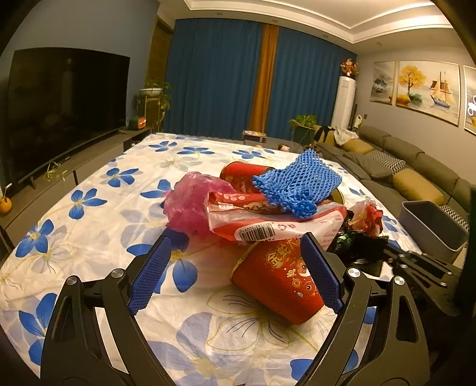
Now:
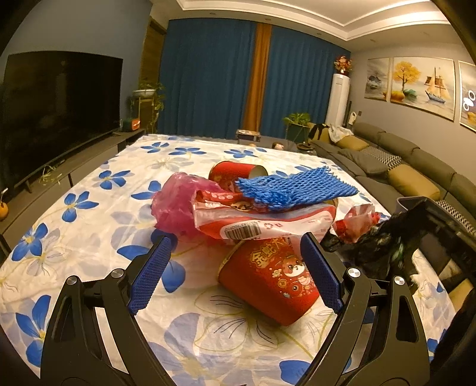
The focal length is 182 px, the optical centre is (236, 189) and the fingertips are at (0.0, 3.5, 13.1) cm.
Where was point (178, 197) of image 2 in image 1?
[191, 196]
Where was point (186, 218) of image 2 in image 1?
[199, 218]
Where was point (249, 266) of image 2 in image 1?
[264, 266]
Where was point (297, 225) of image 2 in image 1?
[309, 225]
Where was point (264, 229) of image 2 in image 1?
[278, 230]
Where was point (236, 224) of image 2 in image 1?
[250, 225]
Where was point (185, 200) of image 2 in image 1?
[199, 200]
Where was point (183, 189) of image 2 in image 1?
[197, 189]
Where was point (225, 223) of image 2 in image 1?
[239, 225]
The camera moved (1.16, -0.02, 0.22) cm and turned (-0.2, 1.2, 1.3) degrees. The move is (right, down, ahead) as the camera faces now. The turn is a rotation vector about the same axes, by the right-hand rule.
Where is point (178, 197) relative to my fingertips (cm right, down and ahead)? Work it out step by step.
Same point in image 1: (191, 196)
Lens distortion: small
With the camera's turn undone = (191, 196) rotated by (0.2, -1.2, -1.3) degrees = (187, 196)
Parallax in x = 187 - 178 = 9 px, too small to triangulate
Depth: about 20.2 cm
Right of the camera: about -6.7 cm
Down from the camera: about 0.9 cm
From the fingertips = (right, down, depth) - fingertips = (-6.7, 0.9, 20.2) - (0.0, 3.5, 13.1) = (-6.7, -2.6, 7.1) cm
Would the fingertips close on that exact spot? no
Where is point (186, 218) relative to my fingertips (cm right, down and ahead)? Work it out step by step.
Same point in image 1: (199, 218)
Lens distortion: small
With the camera's turn undone = (199, 218) rotated by (0.2, -1.2, -1.3) degrees = (196, 218)
Parallax in x = 196 - 186 = 10 px
Pixels from centre = 196 - 236 = -40 px
Depth = (focal length * move right - pixels from centre * move ahead) / parallax = (182 * 1.16 - (-40) * 0.22) / 10 = (211.12 - (-8.8)) / 10 = 219.92 / 10 = 22.0 cm
Right of the camera: about -6.2 cm
Down from the camera: about 3.7 cm
From the fingertips = (right, down, depth) - fingertips = (-6.2, 3.7, 22.0) - (0.0, 3.5, 13.1) = (-6.2, 0.2, 8.9) cm
Would the fingertips close on that exact spot? no
